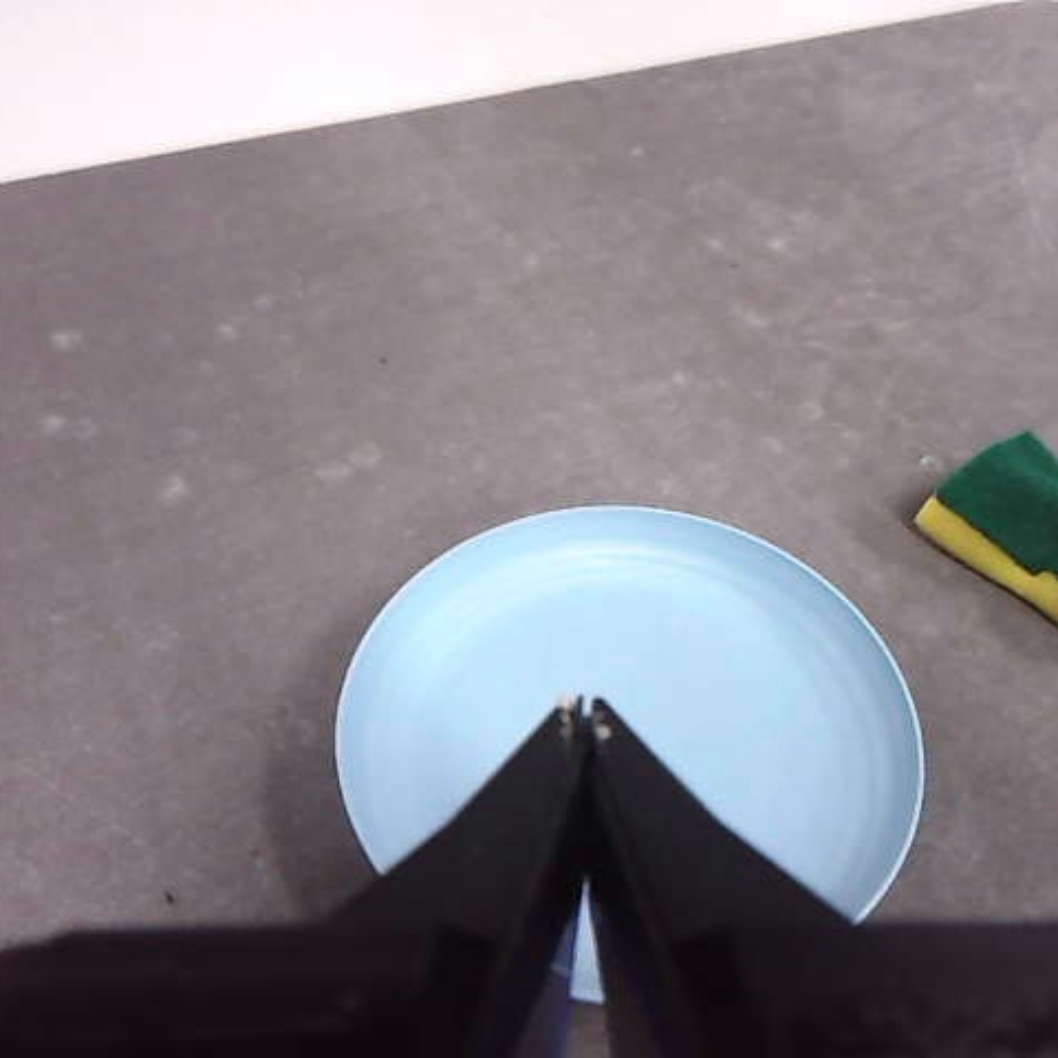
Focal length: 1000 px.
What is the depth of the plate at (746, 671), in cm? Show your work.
True size ≈ 20.3 cm
Edges: (350, 672), (918, 730)
Size in pixels = √((918 - 350)² + (730 - 672)²) = 571 px
Depth = focal length · true size / size in pixels = 1000 · 20.3 / 571 = 35.6 cm
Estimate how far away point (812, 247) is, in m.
0.635
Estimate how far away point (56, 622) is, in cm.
39.7
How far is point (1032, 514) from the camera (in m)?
0.424
